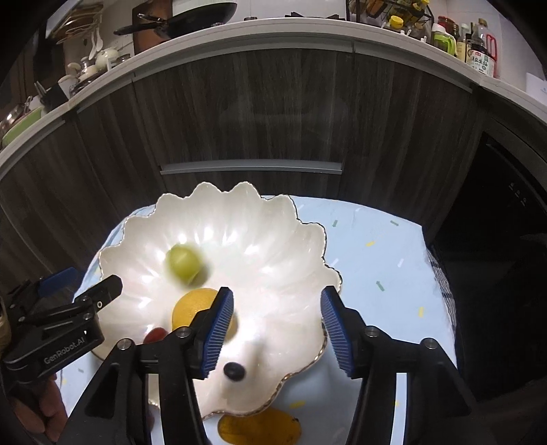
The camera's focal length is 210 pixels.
Tell me the distance from the viewpoint to the spot at column 150, row 270. [m] No need to be exact.
=> 0.25
Tell me the distance from the viewpoint to the spot at column 311, row 238. [m] No need to be exact.
=> 0.22
Tell me the distance from the viewpoint to the spot at column 199, row 234. [m] No need to be exact.
=> 0.29
Tell me the distance from the viewpoint to the spot at column 231, row 176. [m] No need to be exact.
=> 0.61
Tell me the distance from the viewpoint to the spot at column 216, row 207. [m] No need to be exact.
=> 0.28
Tell me the distance from the viewpoint to the spot at column 268, row 100. [m] No need to be exact.
=> 0.43
Tell me the distance between the camera and the spot at column 429, row 300. [m] No need to be exact.
=> 0.21
Please estimate how far the spot at column 150, row 270 lies from the spot at column 199, row 234. [m] No need to be exact.
=> 0.09
